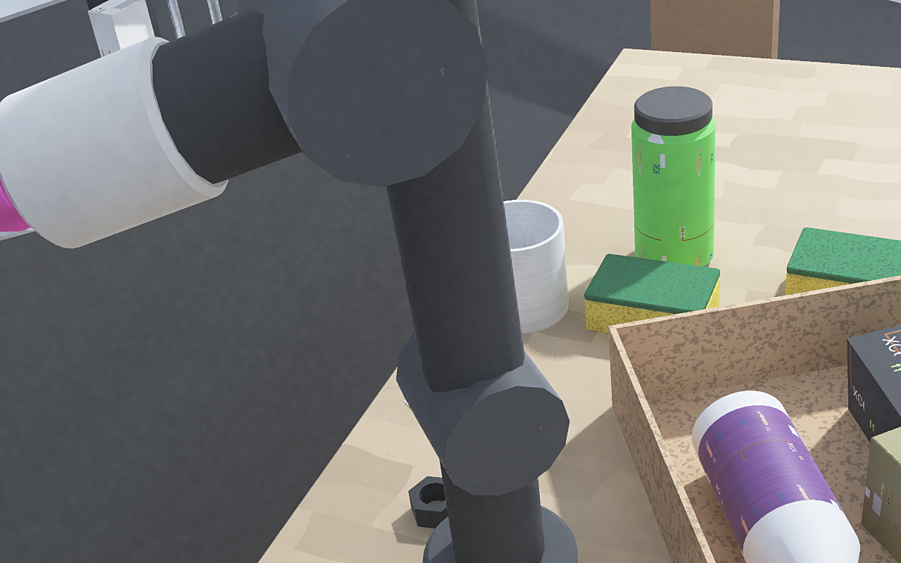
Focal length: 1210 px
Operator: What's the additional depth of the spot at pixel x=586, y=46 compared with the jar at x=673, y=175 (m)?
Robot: 2.472 meters
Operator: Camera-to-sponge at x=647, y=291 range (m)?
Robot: 0.960 meters
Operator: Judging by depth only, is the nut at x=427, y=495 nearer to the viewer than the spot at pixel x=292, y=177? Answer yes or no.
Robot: yes
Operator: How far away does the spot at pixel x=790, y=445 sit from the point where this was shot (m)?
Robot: 0.759 meters
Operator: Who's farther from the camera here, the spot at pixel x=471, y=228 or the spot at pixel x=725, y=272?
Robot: the spot at pixel x=725, y=272
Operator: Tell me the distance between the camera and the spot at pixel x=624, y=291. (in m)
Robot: 0.963 meters
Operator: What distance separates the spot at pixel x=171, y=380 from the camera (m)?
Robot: 1.048 meters
